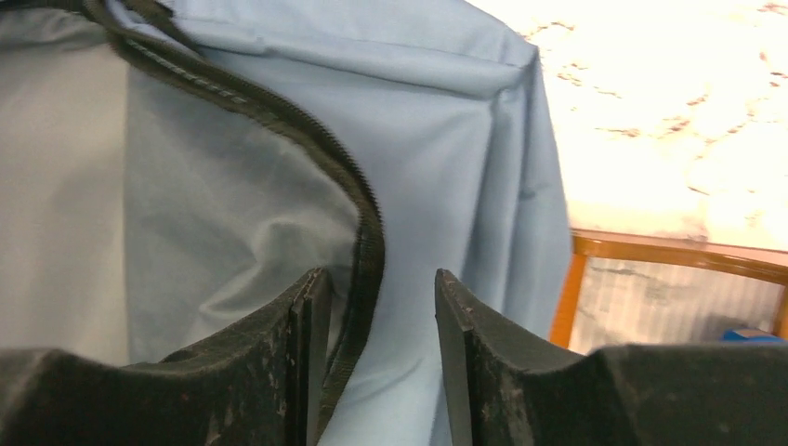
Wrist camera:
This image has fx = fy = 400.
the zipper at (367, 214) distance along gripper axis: 4.7cm
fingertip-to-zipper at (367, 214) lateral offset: 0.9cm left
